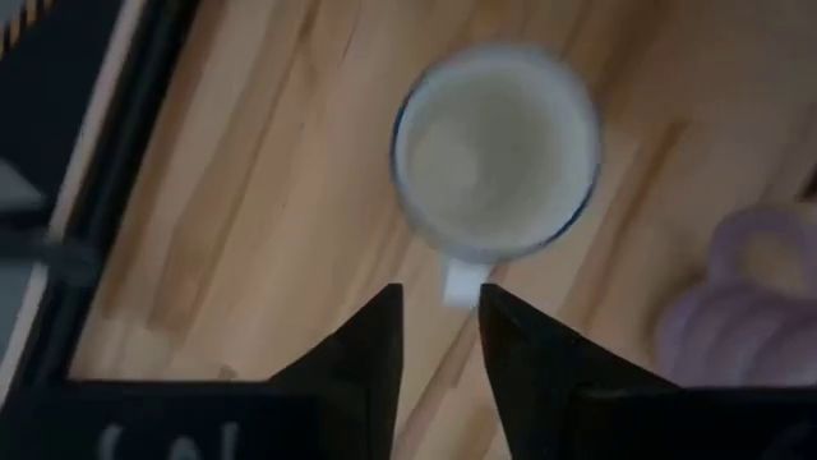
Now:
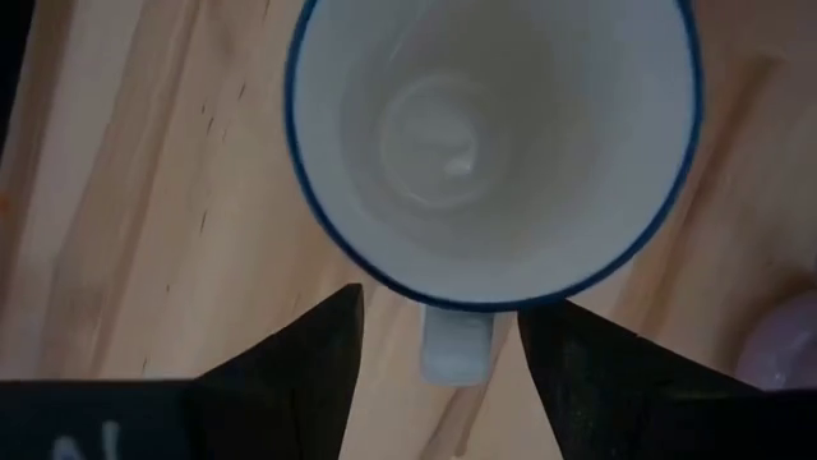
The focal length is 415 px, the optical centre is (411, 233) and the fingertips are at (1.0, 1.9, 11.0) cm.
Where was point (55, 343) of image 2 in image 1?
[167, 288]
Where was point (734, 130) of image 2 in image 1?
[657, 169]
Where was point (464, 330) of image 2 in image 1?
[473, 267]
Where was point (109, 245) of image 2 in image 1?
[214, 218]
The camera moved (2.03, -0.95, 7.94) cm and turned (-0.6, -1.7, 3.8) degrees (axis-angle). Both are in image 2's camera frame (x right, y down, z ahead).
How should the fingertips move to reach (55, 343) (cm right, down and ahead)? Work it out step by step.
In image 1: (167, 288)
Lens distortion: small
Without the rotation = (167, 288) rotated by (0.6, 1.7, -3.8) degrees = (188, 298)
Disparity in x = 188 - 55 = 133 px
Pixels from centre = 188 - 411 = -223 px
Depth = (focal length · move right - pixels from centre · move ahead) / disparity = (415 · 2.03 - (-223) · 7.94) / 133 = (842.45 - (-1770.62)) / 133 = 2613.07 / 133 = 19.6 cm
Right of the camera ≈ -17.1 cm
Down from the camera ≈ 5.2 cm
Offset = (right, down, depth) - fingertips = (-17.1, 5.2, 19.6) - (1.0, 1.9, 11.0) = (-18.1, 3.3, 8.6) cm
Is that point where the fingertips would close? no
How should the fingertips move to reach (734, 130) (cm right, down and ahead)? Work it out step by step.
In image 1: (657, 169)
Lens distortion: small
Without the rotation = (657, 169) rotated by (0.6, 1.7, -3.8) degrees = (669, 146)
Disparity in x = 669 - 734 = -65 px
Pixels from centre = 669 - 411 = 258 px
Depth = (focal length · move right - pixels from centre · move ahead) / disparity = (415 · 2.03 - 258 · 7.94) / (-65) = (842.45 - 2048.52) / (-65) = -1206.07 / (-65) = 18.6 cm
Right of the camera ≈ 14.7 cm
Down from the camera ≈ -4.7 cm
Offset = (right, down, depth) - fingertips = (14.7, -4.7, 18.6) - (1.0, 1.9, 11.0) = (13.7, -6.6, 7.6) cm
Is that point where the fingertips would close? no
